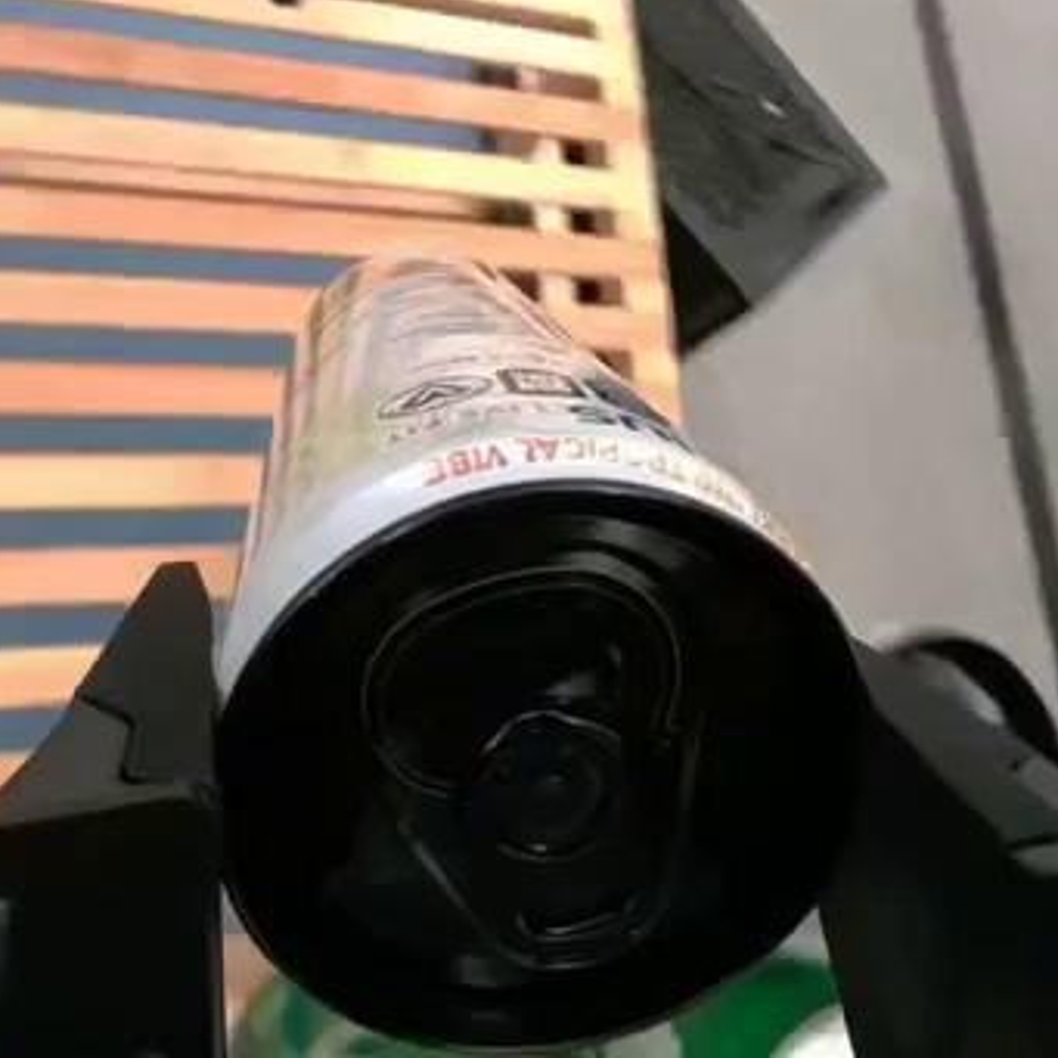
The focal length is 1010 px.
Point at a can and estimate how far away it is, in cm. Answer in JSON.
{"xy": [538, 671], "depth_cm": 8.4}
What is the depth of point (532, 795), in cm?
8.5
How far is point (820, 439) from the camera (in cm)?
161.2
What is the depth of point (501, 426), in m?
0.09
